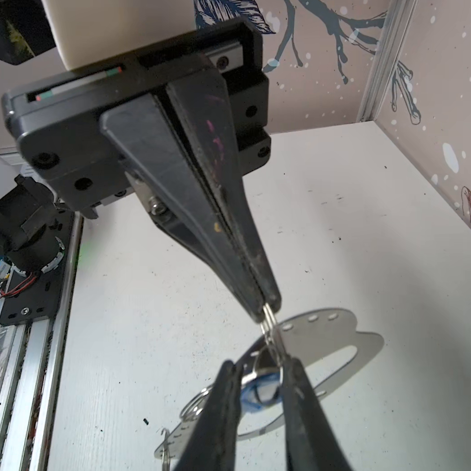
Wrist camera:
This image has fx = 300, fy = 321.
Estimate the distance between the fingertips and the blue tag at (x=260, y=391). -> 12mm.
